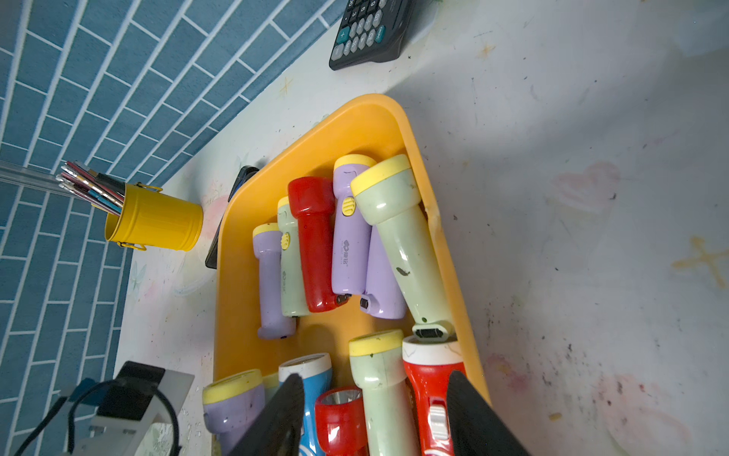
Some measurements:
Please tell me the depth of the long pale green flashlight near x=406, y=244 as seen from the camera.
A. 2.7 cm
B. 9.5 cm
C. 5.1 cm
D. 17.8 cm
D
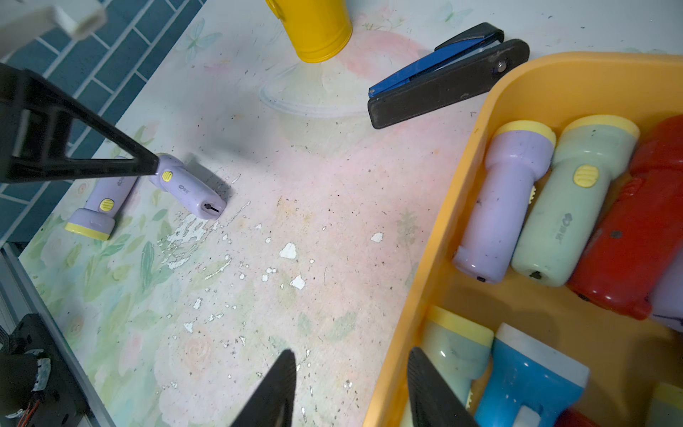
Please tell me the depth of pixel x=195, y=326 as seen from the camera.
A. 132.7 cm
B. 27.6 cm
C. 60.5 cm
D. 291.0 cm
B
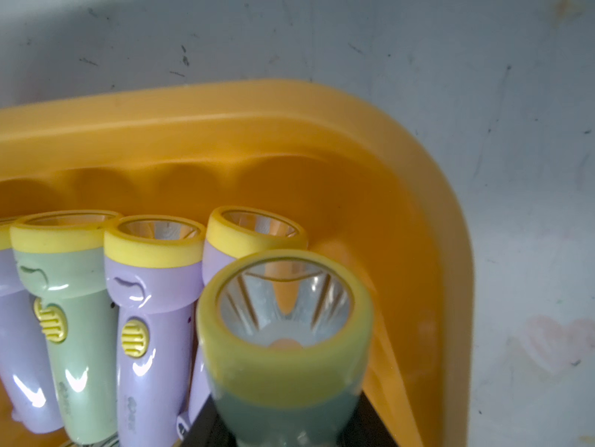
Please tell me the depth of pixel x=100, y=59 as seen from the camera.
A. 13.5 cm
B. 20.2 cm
A
